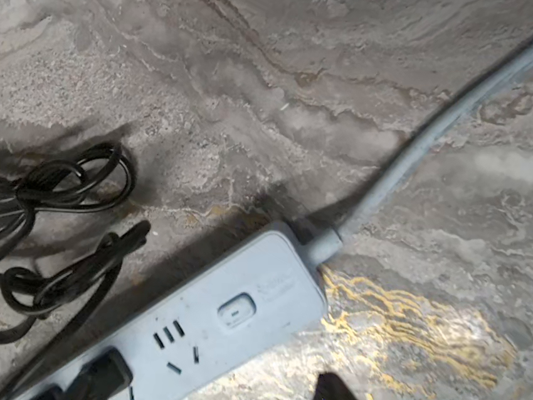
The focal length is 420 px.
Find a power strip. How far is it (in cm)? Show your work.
Location: (254, 297)
Opposite edges: (141, 314), (189, 393)
Size in the image = √((189 - 141)² + (393 - 314)²) = 92 px
Actual size ≈ 4.3 cm
Distance = focal length × actual size / size in the image = 420 × 4.3 / 92 = 19.6 cm
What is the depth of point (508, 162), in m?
0.19
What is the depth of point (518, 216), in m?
0.19
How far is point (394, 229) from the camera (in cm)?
20.3
